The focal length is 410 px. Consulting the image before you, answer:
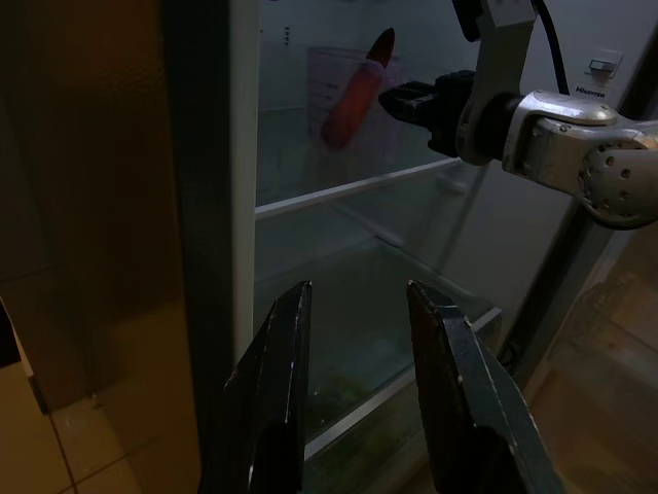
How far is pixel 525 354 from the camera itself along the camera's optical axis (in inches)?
23.72

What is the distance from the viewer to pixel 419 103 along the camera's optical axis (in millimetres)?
349

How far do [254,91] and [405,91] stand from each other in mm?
225

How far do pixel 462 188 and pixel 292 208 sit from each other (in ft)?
1.167

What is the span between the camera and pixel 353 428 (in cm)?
43.1

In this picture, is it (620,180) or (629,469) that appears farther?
(629,469)

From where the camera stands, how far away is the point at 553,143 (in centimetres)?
28.5

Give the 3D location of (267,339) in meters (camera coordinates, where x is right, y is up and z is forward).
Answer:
(-0.013, -0.018, 0.081)

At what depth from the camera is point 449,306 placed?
3.50 inches

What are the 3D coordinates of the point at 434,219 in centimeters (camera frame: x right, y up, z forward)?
(15.9, 4.3, 65.0)

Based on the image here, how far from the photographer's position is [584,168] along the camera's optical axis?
27.3 centimetres

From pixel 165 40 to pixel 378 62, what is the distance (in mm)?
274

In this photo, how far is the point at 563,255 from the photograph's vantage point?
0.540 m

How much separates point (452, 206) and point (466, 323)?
0.565 metres

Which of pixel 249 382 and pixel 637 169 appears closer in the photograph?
pixel 249 382

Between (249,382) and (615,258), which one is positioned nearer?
(249,382)

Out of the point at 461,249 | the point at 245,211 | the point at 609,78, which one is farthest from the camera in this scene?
the point at 461,249

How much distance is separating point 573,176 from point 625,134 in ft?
0.128

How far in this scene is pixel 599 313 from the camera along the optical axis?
51.6cm

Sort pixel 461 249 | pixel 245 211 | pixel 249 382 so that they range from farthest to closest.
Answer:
pixel 461 249, pixel 245 211, pixel 249 382

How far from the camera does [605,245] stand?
1.588ft

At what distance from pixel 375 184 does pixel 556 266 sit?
1.006 feet

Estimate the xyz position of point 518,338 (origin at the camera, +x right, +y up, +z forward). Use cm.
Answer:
(27.4, -13.5, 60.8)
